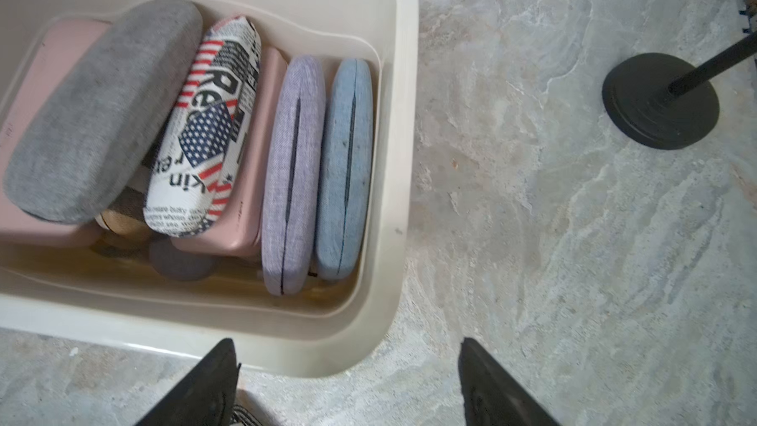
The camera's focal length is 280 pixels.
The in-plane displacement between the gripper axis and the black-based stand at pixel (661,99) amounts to 35.4 cm to the right and 3.3 cm up.
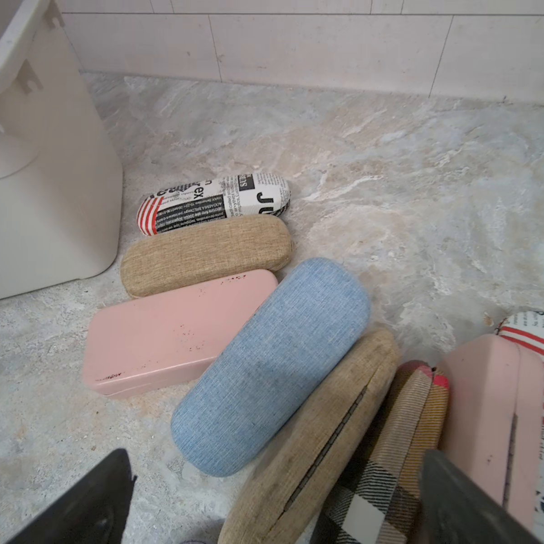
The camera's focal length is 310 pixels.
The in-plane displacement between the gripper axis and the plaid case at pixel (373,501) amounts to 5.0 cm to the right and 6.7 cm down.
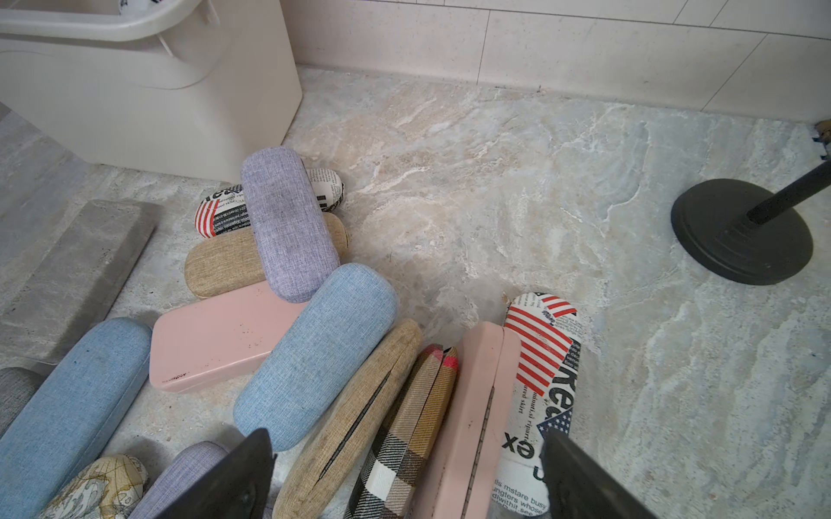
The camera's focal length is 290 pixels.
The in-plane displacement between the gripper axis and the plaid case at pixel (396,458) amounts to 0.5 cm to the left and 9.4 cm down.
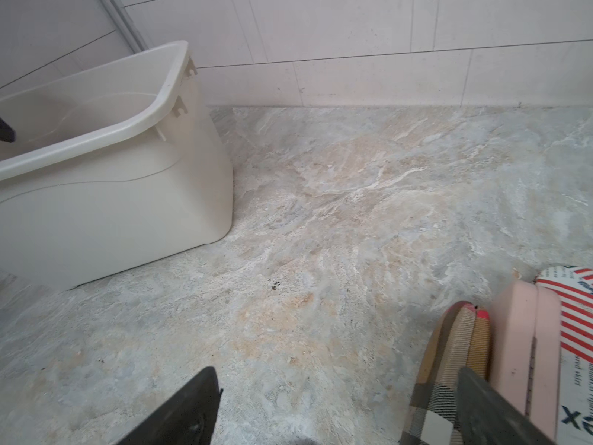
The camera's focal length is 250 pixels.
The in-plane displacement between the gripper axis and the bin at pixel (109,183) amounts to 21.2 cm to the left and 2.3 cm up.
